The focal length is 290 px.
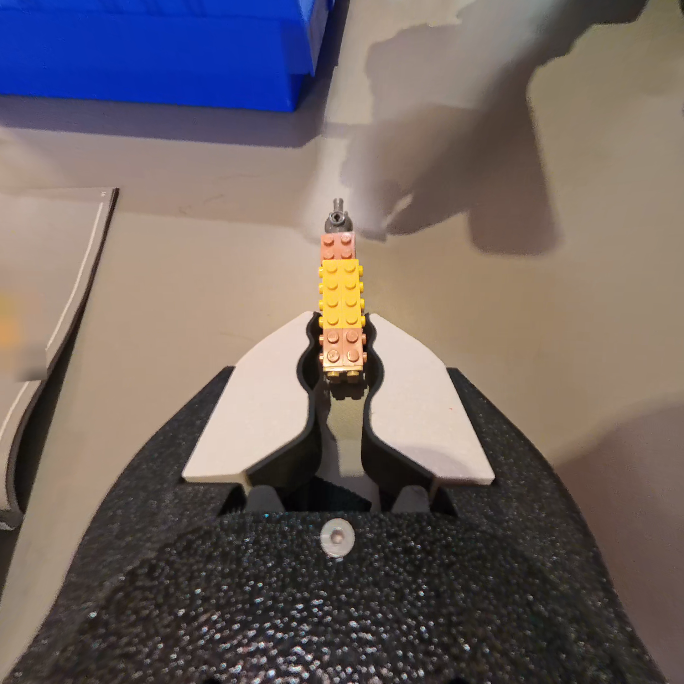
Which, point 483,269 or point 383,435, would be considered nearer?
point 383,435

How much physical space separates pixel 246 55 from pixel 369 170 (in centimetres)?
9.2

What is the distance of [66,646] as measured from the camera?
4.0 cm

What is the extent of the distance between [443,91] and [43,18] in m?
0.240

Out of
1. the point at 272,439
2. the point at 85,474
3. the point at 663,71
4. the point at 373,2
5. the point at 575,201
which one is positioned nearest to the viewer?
the point at 272,439

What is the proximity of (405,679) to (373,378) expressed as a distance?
0.234 feet

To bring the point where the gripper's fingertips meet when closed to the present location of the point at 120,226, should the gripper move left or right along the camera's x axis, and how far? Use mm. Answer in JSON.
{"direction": "left", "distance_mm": 139}

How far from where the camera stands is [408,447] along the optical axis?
0.068 m

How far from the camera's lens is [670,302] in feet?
0.493

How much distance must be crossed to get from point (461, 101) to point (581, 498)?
0.800 ft

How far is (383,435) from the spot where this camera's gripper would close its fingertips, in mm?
80

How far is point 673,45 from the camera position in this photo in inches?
7.81

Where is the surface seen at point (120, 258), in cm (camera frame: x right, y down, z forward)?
(-13.5, -5.1, 17.4)

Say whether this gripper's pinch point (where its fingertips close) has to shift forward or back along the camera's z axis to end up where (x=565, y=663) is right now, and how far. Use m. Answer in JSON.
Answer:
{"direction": "back", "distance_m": 0.105}

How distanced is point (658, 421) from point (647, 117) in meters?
0.193

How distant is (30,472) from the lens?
14.2 cm

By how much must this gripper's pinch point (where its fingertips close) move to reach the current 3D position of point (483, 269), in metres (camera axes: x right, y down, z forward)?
(0.080, -0.029, 0.019)

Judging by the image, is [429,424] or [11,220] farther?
[11,220]

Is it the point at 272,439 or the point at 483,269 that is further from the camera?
the point at 483,269

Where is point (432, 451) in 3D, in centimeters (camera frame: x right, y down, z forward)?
(2.1, 2.6, 6.8)

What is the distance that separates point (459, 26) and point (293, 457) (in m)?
0.318

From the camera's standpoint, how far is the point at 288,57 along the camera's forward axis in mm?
162

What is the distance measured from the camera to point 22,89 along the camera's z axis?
8.25 inches

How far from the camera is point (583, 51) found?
0.201 metres

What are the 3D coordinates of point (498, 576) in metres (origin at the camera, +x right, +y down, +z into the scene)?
(0.024, 0.036, 0.045)

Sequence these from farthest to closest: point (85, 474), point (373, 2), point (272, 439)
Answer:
point (373, 2) > point (85, 474) > point (272, 439)

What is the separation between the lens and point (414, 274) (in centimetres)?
16.3
